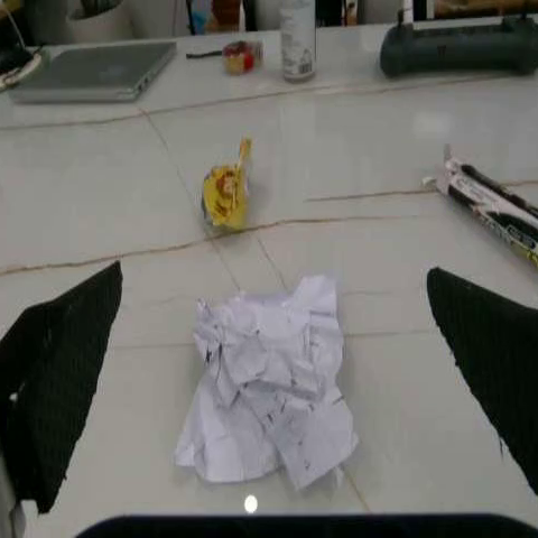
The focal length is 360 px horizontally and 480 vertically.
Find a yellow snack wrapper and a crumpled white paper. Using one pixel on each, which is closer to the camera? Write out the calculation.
Yellow snack wrapper: pixel (226, 192), depth ~ 41.6 cm
Crumpled white paper: pixel (268, 380), depth ~ 23.4 cm
Depths: 23.4 < 41.6
Answer: crumpled white paper
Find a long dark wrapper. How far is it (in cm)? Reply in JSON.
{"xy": [515, 219], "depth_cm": 31.1}
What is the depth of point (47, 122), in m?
0.668
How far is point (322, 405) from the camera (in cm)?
22.7
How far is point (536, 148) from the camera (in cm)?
39.7
